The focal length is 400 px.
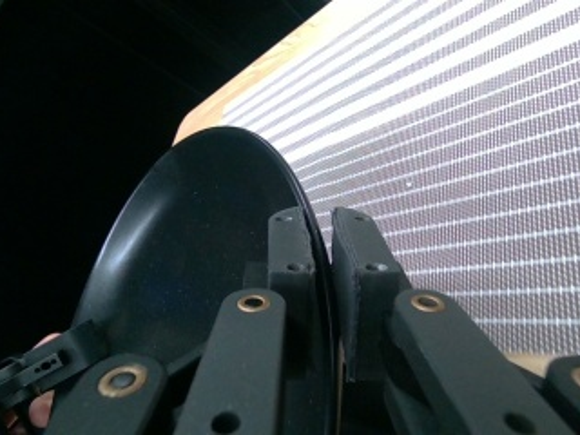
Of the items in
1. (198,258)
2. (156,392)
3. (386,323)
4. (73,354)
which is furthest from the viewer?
(73,354)

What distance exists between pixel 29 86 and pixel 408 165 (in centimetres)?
119.7

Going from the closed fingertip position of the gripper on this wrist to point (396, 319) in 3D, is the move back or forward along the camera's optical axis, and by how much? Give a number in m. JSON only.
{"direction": "back", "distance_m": 0.044}

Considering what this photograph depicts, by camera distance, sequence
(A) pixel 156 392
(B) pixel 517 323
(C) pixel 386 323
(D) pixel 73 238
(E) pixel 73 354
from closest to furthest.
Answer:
(A) pixel 156 392 < (C) pixel 386 323 < (B) pixel 517 323 < (E) pixel 73 354 < (D) pixel 73 238

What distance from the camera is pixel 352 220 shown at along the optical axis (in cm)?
9.7

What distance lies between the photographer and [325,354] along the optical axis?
0.280ft

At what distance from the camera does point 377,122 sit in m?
0.286

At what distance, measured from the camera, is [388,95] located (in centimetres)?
28.9

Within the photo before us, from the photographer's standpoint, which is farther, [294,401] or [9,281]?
[9,281]

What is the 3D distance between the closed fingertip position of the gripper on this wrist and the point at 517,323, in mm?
109

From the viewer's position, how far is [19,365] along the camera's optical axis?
0.210 meters

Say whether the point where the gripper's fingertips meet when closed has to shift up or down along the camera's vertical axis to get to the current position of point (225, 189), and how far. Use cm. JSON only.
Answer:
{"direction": "up", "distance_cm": 1.9}

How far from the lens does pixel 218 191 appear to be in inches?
7.27

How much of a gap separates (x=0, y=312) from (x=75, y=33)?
0.822 m

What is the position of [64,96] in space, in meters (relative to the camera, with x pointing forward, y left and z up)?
(1.132, 0.656, 0.351)

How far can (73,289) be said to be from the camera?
1.171m

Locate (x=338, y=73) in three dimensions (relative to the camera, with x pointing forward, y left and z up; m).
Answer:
(0.354, -0.043, 0.129)

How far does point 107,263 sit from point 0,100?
43.07 inches

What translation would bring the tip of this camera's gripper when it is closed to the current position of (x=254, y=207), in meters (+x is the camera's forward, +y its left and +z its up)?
(0.054, 0.022, 0.011)

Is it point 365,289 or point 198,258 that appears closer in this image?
point 365,289

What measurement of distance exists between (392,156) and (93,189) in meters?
1.151

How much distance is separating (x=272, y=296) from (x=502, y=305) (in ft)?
0.465

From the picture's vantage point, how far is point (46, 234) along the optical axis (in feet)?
3.663

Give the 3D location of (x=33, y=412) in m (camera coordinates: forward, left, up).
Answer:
(0.221, 0.146, -0.111)

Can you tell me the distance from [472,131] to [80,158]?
1.199 meters

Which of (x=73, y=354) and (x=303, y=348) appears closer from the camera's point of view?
(x=303, y=348)

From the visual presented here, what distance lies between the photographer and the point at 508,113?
0.209m
